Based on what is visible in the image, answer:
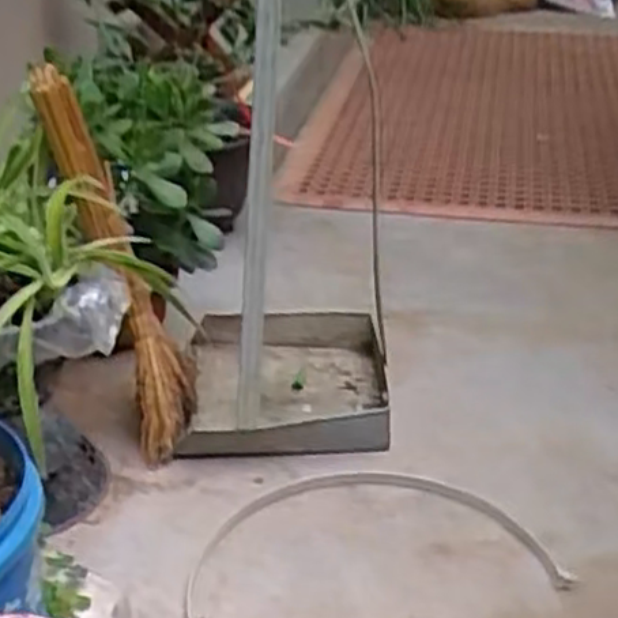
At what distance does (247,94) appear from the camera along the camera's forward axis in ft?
6.17

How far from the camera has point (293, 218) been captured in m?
2.07

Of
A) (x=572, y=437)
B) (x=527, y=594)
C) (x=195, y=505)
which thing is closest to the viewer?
(x=527, y=594)

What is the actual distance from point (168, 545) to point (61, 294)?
32.1 cm

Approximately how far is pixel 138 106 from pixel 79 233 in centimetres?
28.2

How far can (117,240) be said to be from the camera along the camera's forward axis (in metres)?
1.11

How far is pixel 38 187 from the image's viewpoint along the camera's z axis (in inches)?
43.47

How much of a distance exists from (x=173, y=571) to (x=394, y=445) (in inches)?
14.27

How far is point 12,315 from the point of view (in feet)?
3.25

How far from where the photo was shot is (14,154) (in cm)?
109.5

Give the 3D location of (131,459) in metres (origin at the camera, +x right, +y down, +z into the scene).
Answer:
(-0.232, 0.197, 1.262)

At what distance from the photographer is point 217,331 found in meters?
1.52

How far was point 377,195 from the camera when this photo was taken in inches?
84.29

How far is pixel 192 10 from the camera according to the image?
1.69 m

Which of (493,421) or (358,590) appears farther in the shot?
(493,421)

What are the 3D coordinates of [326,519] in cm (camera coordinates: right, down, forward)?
(2.1, 25.6, 117.2)

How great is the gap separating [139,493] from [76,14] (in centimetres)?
85.5

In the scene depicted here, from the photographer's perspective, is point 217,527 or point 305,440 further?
point 305,440

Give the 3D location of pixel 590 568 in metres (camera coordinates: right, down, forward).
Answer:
(0.340, 0.313, 1.161)

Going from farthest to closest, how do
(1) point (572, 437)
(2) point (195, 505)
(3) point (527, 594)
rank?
(1) point (572, 437), (2) point (195, 505), (3) point (527, 594)

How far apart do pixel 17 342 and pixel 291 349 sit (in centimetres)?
63.3

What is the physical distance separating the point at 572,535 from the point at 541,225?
96.1 cm

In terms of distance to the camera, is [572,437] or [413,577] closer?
[413,577]
